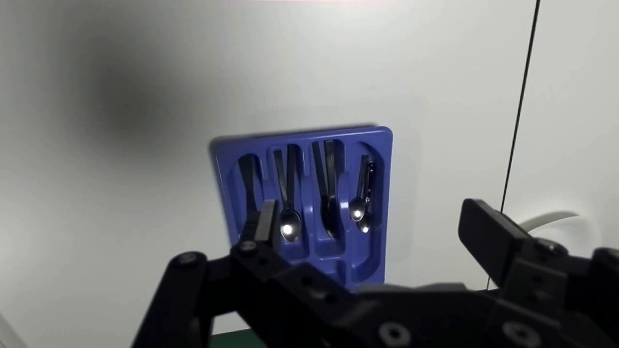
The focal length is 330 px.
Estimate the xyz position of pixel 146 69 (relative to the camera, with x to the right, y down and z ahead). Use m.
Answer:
(-0.231, -0.152, 0.483)

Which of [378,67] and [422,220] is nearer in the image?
[378,67]

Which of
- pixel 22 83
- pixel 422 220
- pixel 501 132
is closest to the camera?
pixel 22 83

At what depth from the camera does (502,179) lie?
0.640m

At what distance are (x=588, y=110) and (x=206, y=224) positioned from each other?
719 millimetres

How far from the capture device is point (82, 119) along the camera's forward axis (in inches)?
19.93

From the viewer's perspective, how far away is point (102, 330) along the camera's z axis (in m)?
0.708

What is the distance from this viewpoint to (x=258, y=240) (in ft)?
0.394

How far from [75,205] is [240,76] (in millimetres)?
366

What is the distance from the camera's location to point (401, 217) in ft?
2.156

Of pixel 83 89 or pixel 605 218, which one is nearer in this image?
pixel 83 89

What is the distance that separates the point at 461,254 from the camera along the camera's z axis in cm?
72.1

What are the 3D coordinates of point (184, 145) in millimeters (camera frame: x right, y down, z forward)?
(-196, -46, 542)

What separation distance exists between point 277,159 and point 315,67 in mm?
157

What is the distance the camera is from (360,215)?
59.7cm

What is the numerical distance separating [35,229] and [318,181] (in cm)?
50.6

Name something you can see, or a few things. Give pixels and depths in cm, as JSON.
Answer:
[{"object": "rack", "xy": [302, 137], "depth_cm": 51.8}, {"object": "cutlery", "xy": [331, 174], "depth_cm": 56.9}]

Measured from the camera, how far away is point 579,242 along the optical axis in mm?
721
